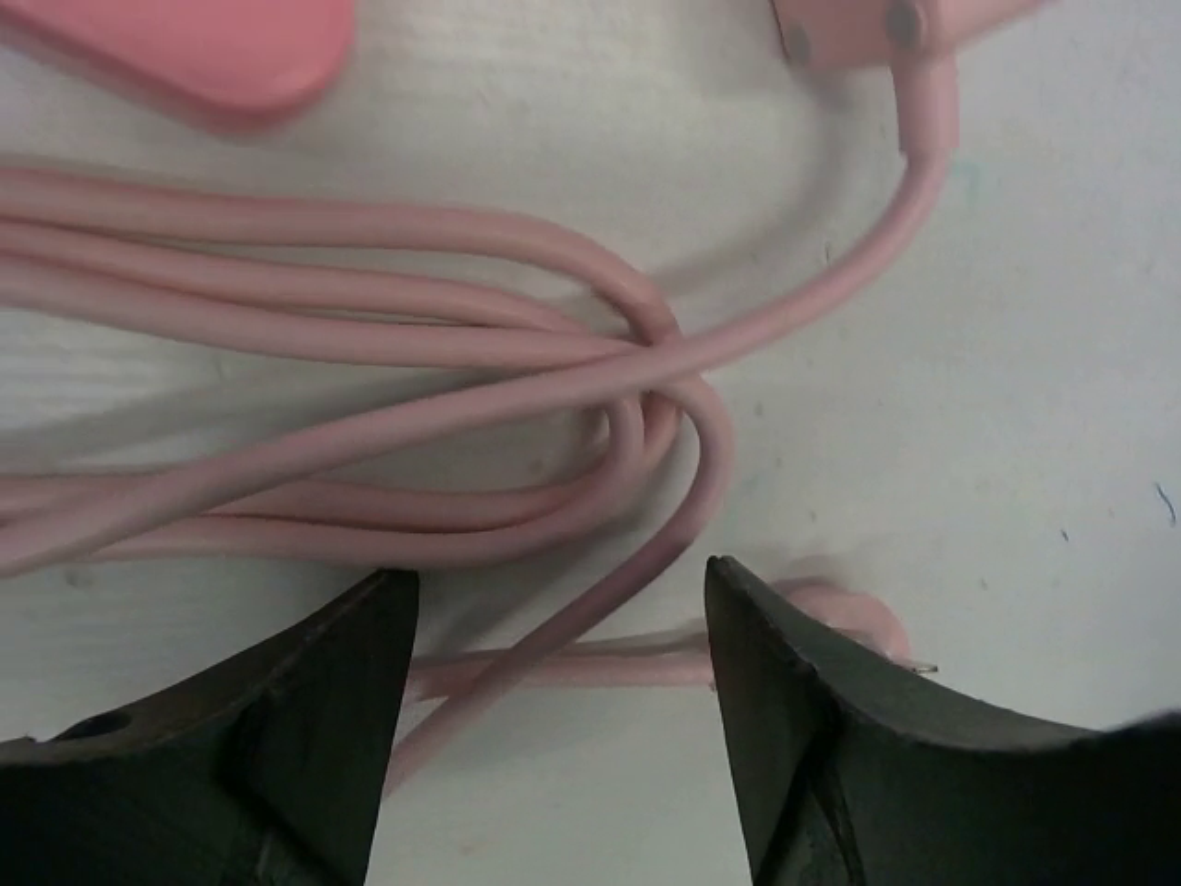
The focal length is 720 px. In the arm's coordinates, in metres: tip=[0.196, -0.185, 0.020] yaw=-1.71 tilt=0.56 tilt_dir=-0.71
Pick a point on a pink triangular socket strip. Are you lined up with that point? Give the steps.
Pink triangular socket strip: pixel (218, 63)
Spot straight below the gripper: (554, 553)
Offset right in the image ~ -0.050 m
Offset up in the image ~ 0.091 m
Image right, in the arm's axes = (cos(yaw), sin(yaw)) = (cos(-1.71), sin(-1.71)) = (-0.139, -0.990)
Image up, in the arm's axes = (-sin(yaw), cos(yaw)) = (0.990, -0.139)
Move = offset right * image right + offset up * image up = -0.050 * (-0.139, -0.990) + 0.091 * (0.990, -0.139) = (0.097, 0.037) m
Goal = tip + move = (0.196, -0.185) + (0.097, 0.037) = (0.293, -0.148) m
Length of the move = sqrt(0.097**2 + 0.037**2) = 0.104 m
Lined up (within 0.02 m)? 0.104 >= 0.02, so no
